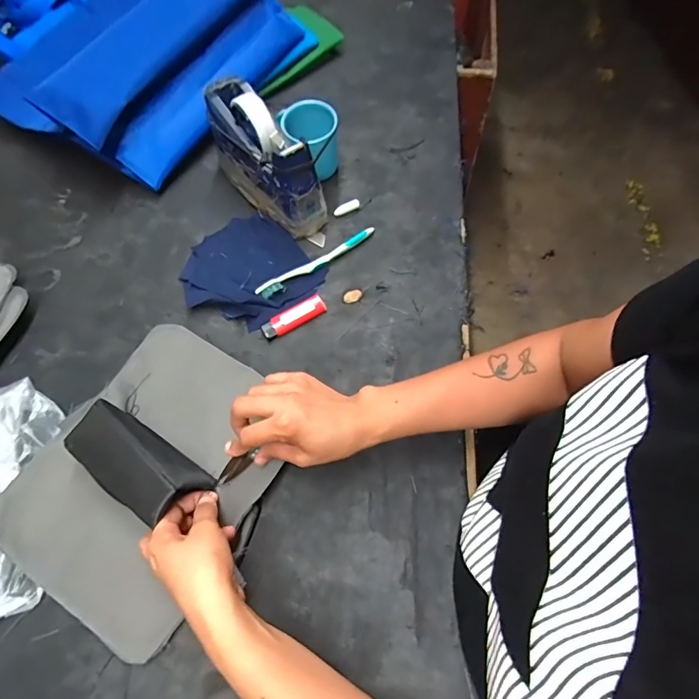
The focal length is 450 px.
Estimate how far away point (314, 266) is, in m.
0.568
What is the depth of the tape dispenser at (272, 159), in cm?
58.9
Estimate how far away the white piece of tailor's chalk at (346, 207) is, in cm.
62.0
